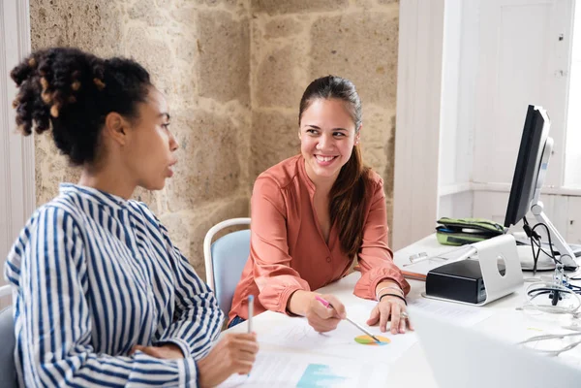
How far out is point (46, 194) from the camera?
203cm

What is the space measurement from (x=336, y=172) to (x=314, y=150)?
0.12m

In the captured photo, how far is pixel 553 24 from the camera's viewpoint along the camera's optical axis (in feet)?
10.8

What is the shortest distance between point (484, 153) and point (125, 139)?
3.03 metres

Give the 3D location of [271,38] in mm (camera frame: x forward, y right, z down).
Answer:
(3105, -105, -862)

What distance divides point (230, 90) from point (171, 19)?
549 mm

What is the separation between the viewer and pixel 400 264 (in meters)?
2.01

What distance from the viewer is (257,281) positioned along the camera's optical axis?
1.60 metres

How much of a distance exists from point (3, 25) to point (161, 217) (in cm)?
104

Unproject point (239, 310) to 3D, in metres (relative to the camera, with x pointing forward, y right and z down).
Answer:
(1.75, -0.16, 0.36)

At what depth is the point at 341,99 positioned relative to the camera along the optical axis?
5.69 feet

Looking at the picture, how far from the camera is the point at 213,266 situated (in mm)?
1851

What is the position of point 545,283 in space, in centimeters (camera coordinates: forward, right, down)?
(174, 79, 28)

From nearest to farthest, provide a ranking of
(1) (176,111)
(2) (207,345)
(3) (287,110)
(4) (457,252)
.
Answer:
(2) (207,345), (4) (457,252), (1) (176,111), (3) (287,110)

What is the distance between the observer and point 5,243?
73.7 inches

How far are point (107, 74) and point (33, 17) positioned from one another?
3.70ft

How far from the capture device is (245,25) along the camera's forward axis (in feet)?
10.1

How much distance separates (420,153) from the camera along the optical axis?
280 centimetres

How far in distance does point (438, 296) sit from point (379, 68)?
1553 millimetres

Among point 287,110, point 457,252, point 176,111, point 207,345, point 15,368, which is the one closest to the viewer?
point 15,368

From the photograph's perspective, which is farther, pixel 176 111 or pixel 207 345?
pixel 176 111

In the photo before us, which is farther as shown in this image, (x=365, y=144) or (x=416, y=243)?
(x=365, y=144)
